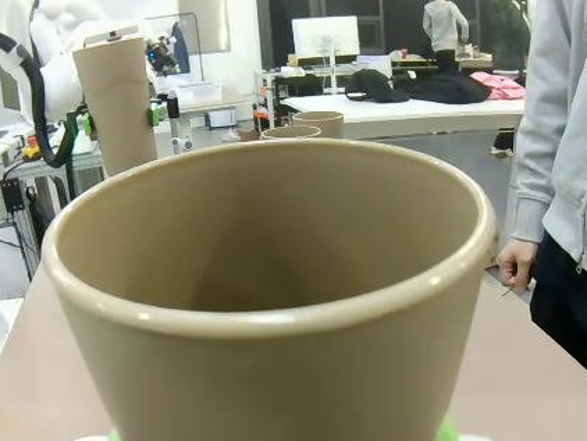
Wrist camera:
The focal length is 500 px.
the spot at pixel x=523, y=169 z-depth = 0.803 meters
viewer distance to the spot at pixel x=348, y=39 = 5.079 meters
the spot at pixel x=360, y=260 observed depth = 0.121 meters
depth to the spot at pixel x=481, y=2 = 5.625 meters
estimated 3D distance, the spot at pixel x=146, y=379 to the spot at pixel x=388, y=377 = 0.032 meters
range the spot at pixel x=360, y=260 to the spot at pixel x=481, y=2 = 6.582 meters
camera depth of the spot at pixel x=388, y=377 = 0.064 meters
